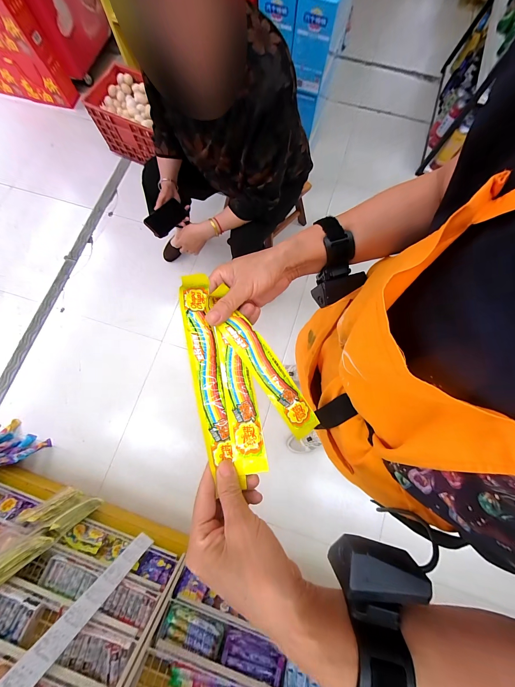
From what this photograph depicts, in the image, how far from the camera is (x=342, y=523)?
1182 millimetres

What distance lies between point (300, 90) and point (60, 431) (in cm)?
172.7

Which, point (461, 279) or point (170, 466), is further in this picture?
point (170, 466)

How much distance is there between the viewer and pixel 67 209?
1.470 meters

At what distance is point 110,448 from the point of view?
116.8cm

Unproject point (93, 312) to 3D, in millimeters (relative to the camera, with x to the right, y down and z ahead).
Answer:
(-825, -154, 1309)

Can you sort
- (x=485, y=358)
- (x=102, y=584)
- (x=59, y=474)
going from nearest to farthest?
(x=485, y=358)
(x=102, y=584)
(x=59, y=474)

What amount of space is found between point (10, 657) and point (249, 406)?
2.508ft

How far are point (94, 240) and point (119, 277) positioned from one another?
0.305 m

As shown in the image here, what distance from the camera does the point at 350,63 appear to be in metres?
1.697

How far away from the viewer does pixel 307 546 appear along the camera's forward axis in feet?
3.594

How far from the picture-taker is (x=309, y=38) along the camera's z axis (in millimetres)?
859

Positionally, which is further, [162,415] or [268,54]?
[162,415]

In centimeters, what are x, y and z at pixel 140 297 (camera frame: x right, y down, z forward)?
(-60.8, -24.1, 135.6)

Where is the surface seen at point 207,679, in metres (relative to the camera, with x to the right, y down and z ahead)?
(-0.115, 0.770, 0.597)

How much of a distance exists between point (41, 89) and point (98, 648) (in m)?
2.748

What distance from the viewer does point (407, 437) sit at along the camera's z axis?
0.198m

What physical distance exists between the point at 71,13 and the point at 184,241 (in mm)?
1911

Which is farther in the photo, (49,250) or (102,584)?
(49,250)

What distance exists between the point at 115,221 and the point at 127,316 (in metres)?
0.551

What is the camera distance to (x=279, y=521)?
1.145m

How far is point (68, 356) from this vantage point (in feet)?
4.177

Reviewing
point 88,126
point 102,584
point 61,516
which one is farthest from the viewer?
point 88,126
